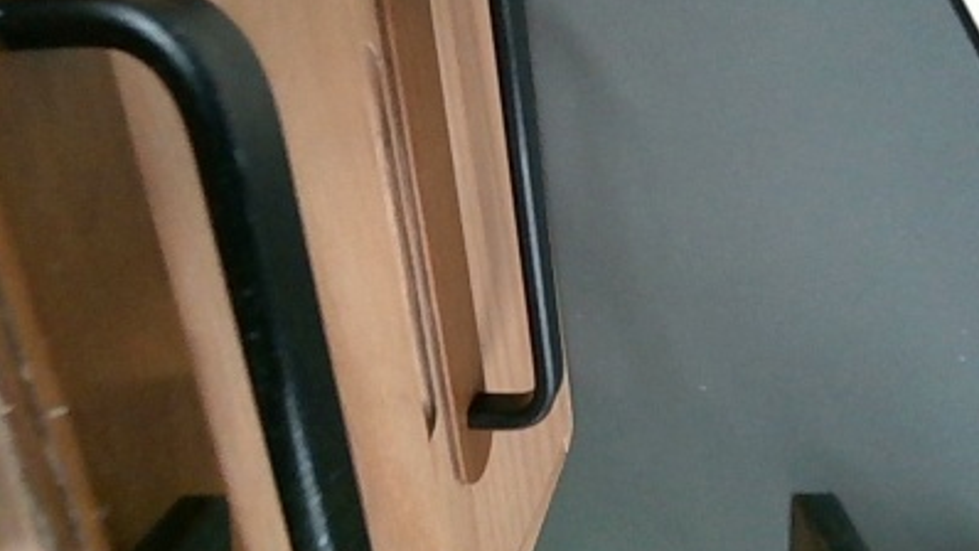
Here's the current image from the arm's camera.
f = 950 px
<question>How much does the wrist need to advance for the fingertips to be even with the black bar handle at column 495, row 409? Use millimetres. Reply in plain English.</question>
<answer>Ignoring sideways offset, the black bar handle at column 495, row 409 is ahead of the fingertips along the tool axis by 149 millimeters.</answer>
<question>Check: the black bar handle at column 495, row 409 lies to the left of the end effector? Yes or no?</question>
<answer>yes</answer>
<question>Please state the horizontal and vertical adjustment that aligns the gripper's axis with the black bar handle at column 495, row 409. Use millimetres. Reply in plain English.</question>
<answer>To line the gripper up with the black bar handle at column 495, row 409 in its own frame, it should move 12 millimeters left and 38 millimeters down.</answer>
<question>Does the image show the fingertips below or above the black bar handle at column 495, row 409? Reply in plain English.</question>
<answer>The fingertips appear below the black bar handle at column 495, row 409 in the image.</answer>
